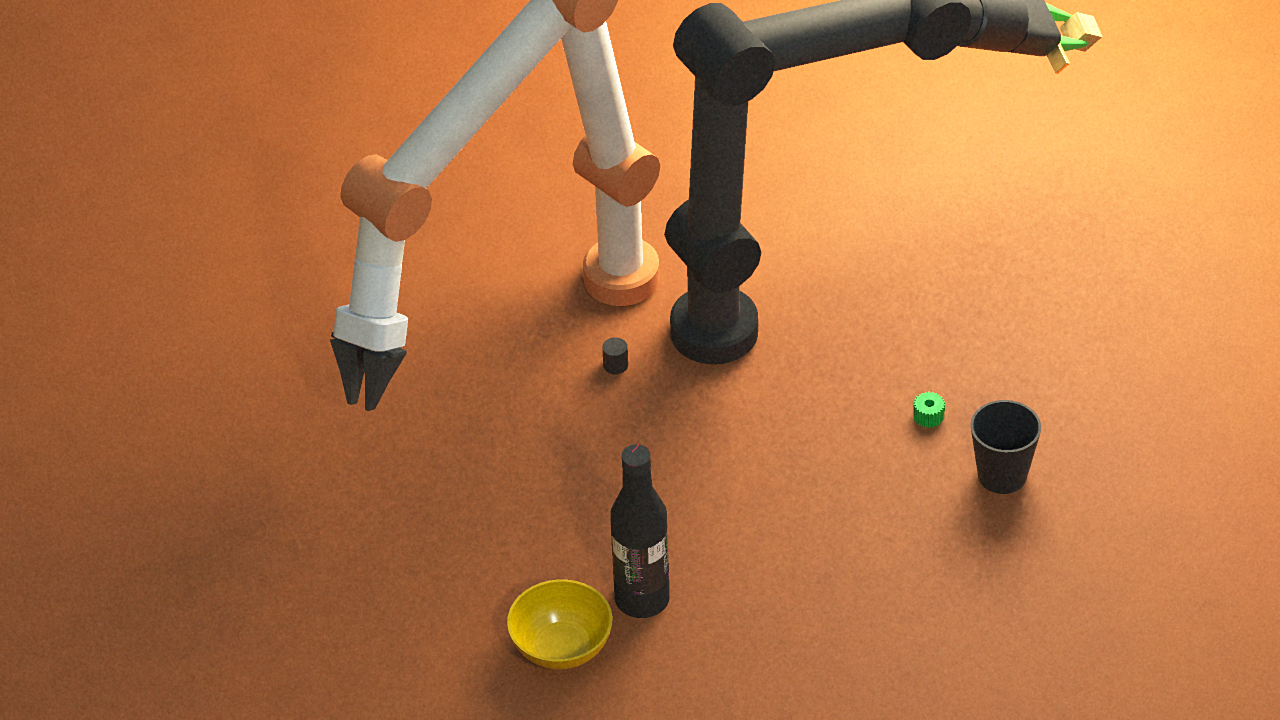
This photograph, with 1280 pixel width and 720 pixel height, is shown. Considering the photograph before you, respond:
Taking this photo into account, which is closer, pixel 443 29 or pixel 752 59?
pixel 752 59

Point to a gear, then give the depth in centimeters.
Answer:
[929,409], 395.9 centimeters

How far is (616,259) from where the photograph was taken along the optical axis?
4081 mm

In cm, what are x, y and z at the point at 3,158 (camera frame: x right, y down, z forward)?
(-78.2, -24.8, 431.8)

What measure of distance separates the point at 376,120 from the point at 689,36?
27.52 inches

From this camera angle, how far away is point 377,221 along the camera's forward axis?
3795mm

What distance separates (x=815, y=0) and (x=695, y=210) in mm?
658

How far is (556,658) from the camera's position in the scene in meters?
3.753

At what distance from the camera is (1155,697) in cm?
370.0

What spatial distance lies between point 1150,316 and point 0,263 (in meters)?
1.361

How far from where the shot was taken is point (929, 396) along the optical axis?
3.973 m

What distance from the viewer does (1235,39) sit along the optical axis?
4404mm

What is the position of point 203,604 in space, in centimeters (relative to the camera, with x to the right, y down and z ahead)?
(-47.5, 26.6, 382.3)

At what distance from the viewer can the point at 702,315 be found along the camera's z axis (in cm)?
401.8

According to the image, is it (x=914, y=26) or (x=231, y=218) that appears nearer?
(x=914, y=26)

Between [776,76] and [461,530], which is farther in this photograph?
[776,76]

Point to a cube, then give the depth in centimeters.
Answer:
(1081, 29), 406.1 centimeters

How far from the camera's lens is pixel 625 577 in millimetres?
3750

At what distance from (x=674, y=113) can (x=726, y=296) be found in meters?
0.418
